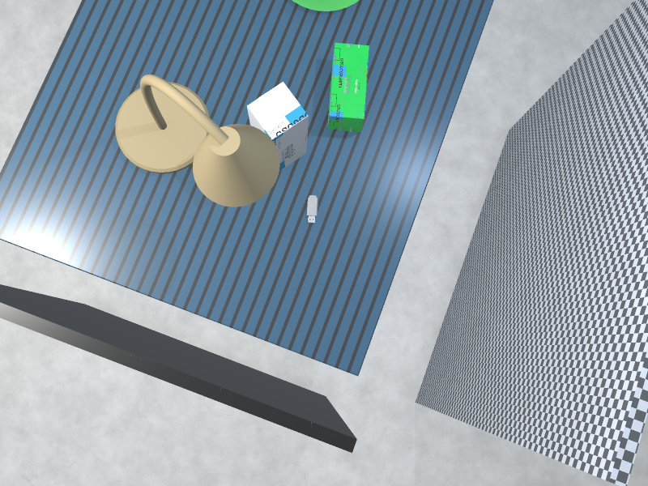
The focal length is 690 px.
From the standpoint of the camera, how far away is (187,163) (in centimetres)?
119.7

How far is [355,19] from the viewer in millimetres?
1269

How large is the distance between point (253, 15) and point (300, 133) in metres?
0.314

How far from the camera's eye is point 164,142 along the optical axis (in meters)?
1.199

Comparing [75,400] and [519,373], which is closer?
[519,373]

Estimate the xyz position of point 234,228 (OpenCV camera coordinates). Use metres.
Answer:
(-0.156, -0.025, 1.198)

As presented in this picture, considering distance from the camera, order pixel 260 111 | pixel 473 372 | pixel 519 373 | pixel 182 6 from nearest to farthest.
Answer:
pixel 260 111
pixel 519 373
pixel 182 6
pixel 473 372

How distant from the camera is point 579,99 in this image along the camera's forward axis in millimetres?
1428

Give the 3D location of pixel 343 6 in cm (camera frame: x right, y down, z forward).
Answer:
(3.6, -43.2, 125.5)

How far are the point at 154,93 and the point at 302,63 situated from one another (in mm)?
270

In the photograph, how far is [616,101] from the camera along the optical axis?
1189 millimetres

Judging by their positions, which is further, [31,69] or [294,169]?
[31,69]

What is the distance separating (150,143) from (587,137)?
0.796 metres

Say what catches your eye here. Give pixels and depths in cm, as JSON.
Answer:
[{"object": "plug", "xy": [312, 208], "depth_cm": 120.1}, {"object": "box", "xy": [348, 87], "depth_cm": 117.2}]

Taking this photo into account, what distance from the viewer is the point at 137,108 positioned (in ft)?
3.958

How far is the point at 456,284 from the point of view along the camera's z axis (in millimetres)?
1981

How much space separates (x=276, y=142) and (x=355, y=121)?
0.191 m

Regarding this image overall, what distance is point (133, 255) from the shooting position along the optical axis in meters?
1.183
